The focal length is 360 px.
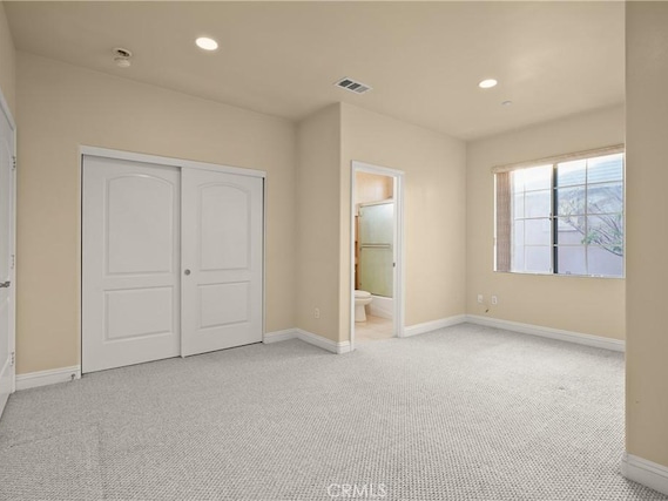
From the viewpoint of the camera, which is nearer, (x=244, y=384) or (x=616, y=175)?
(x=244, y=384)

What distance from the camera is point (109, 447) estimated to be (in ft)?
6.93

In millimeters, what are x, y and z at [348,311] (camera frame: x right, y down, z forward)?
(160, 675, 4021)

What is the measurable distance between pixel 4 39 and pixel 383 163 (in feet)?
11.0

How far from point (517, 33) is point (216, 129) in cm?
295

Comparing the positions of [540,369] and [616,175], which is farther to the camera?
[616,175]

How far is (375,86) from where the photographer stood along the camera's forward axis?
3.51 m

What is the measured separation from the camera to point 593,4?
2.25 metres

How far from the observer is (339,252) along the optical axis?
3937 millimetres

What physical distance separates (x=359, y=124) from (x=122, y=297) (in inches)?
118

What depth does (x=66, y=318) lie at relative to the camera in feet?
10.3

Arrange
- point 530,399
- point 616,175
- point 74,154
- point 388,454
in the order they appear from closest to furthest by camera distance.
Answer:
1. point 388,454
2. point 530,399
3. point 74,154
4. point 616,175

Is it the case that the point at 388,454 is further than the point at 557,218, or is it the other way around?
the point at 557,218

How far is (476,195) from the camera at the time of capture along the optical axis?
17.4 feet

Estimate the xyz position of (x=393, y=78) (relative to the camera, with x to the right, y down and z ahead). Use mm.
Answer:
(555, -1591, 3331)

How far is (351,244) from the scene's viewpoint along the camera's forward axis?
4023 mm

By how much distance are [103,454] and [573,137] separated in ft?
17.4

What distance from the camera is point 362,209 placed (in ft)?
21.7

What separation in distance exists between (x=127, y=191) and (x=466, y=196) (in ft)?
14.5

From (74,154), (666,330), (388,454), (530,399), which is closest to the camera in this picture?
(666,330)

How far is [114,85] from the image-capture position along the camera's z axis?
3.37m

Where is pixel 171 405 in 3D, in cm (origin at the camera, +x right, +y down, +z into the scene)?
(-116, 112, 266)

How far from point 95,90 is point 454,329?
4829 millimetres
